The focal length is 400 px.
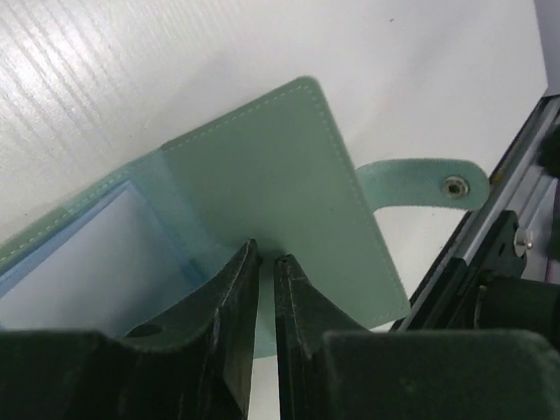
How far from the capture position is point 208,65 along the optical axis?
0.162m

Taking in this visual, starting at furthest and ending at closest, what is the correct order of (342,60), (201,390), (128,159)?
(342,60), (128,159), (201,390)

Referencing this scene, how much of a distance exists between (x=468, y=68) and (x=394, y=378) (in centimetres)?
33.5

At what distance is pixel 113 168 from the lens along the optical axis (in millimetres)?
139

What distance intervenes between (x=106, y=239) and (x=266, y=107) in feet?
0.239

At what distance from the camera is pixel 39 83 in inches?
4.88

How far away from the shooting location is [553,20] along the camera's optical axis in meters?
0.418

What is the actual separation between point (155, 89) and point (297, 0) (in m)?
0.090

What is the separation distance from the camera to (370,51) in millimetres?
228

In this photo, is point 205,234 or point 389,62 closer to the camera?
point 205,234

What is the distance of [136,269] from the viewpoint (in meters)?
0.146

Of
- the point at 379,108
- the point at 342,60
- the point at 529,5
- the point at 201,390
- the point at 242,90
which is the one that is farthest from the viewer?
the point at 529,5

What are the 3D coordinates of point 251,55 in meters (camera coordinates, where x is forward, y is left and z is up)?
(0.176, 0.013, 0.069)

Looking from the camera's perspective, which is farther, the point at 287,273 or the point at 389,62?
the point at 389,62

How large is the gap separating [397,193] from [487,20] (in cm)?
26.0

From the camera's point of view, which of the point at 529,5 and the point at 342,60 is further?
the point at 529,5

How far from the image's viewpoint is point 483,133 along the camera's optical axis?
330mm

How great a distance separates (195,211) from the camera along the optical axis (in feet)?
0.492

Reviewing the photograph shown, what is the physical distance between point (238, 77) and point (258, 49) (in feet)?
0.059

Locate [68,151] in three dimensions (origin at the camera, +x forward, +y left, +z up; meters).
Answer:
(0.130, 0.070, 0.019)

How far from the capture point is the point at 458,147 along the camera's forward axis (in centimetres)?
30.3

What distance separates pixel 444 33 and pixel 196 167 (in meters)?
0.231

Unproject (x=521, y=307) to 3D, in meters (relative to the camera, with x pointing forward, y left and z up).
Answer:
(0.285, -0.177, -0.072)
